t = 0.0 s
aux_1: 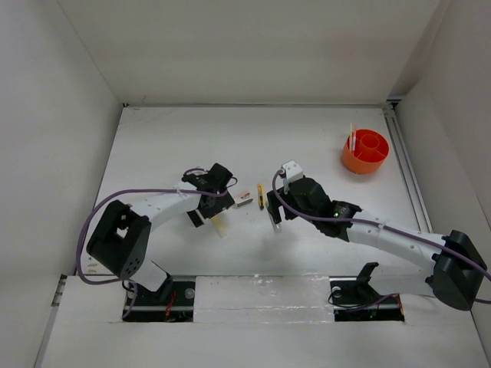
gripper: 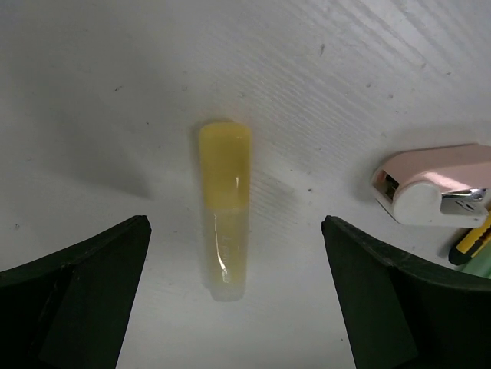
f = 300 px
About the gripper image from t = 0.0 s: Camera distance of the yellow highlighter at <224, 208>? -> approx. 0.154 metres
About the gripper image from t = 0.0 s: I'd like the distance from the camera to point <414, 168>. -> approx. 0.148 metres
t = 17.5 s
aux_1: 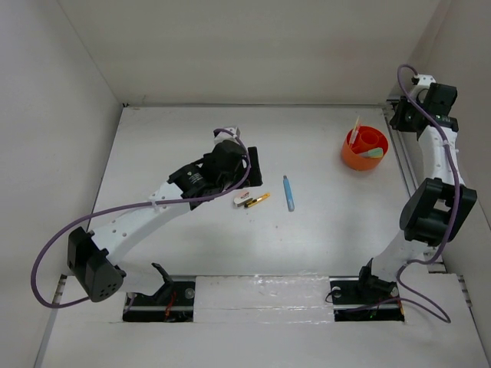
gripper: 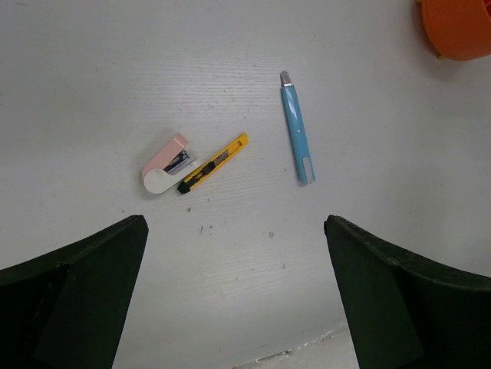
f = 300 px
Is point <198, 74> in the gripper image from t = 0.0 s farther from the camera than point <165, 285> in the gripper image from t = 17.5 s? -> no
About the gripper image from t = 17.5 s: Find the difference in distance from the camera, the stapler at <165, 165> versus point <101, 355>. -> approx. 0.202 metres
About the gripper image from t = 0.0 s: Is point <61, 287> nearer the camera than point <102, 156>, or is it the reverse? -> point <61, 287>
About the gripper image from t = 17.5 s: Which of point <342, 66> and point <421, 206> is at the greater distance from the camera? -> point <421, 206>
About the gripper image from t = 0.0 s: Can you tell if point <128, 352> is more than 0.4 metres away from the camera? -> no
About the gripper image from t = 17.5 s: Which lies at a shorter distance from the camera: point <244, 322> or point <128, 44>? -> point <128, 44>
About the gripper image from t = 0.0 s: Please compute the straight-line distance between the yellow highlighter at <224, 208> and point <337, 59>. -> approx. 0.088 metres
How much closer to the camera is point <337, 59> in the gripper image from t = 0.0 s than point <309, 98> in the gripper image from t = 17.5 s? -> 0.250 metres
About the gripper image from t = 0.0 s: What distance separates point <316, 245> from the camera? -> approx. 0.191 metres
